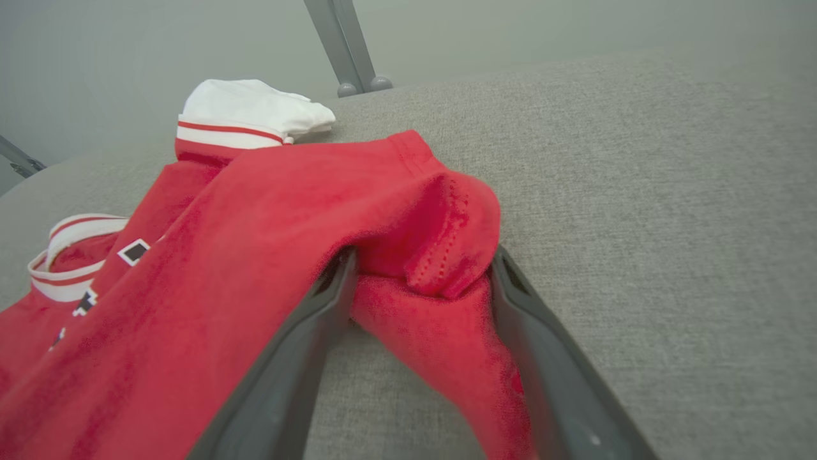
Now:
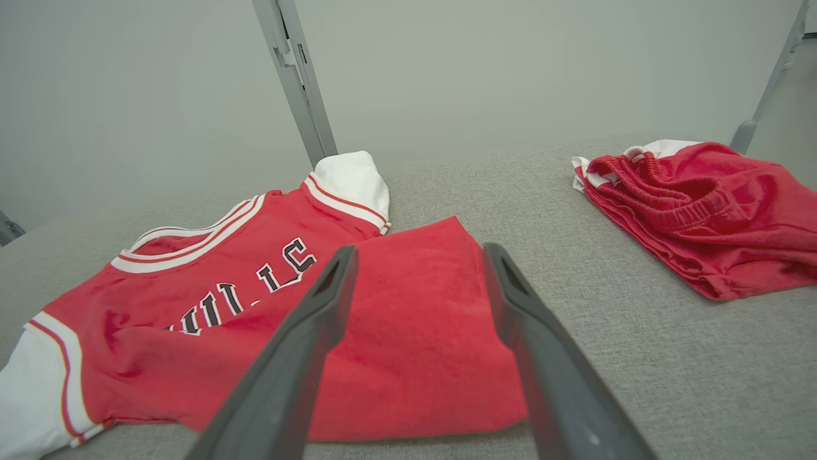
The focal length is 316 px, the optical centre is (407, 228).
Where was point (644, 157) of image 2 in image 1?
out of view
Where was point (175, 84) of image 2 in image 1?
out of view
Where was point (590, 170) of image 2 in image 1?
out of view
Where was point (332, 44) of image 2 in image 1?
out of view
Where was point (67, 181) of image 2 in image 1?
[70, 113]
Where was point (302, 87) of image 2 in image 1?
out of view
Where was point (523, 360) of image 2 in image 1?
on the gripper
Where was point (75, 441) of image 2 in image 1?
out of view
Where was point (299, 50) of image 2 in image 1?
out of view
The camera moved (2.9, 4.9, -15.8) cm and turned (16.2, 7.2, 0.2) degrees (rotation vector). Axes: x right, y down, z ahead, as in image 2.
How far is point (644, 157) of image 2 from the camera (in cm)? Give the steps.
Same point in image 1: out of view, so can't triangulate
Depth ≈ 26.2 cm
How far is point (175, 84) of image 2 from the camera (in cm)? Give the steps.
Same point in image 1: out of view, so can't triangulate
Depth ≈ 65.9 cm
